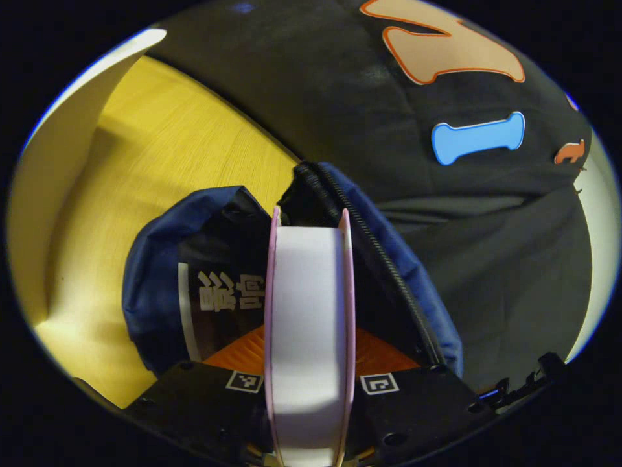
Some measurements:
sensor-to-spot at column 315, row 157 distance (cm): 47.8
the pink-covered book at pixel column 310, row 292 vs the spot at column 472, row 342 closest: pink-covered book at pixel column 310, row 292
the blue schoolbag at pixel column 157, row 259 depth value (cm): 16.4
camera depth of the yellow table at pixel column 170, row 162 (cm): 23.0
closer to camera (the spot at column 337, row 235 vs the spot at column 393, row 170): spot at column 337, row 235
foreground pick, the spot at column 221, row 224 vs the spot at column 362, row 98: spot at column 221, row 224
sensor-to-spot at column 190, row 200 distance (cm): 17.3
